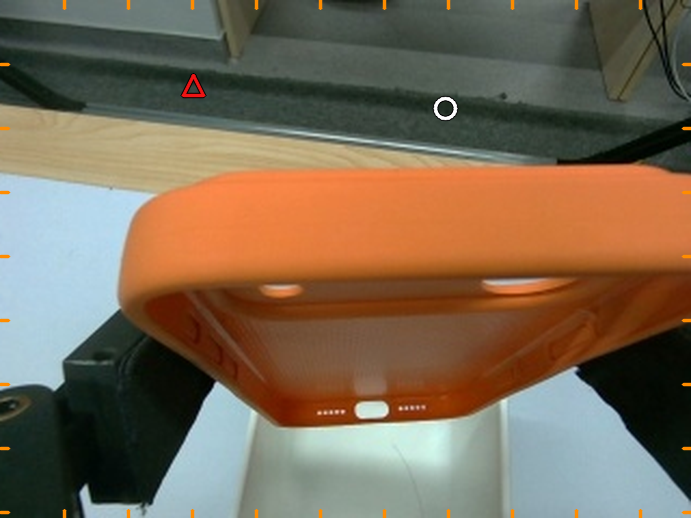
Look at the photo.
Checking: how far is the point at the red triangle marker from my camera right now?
Estimated at 145 cm.
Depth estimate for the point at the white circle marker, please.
138 cm, roughly.
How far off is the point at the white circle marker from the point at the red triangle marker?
It comes to 78 cm.
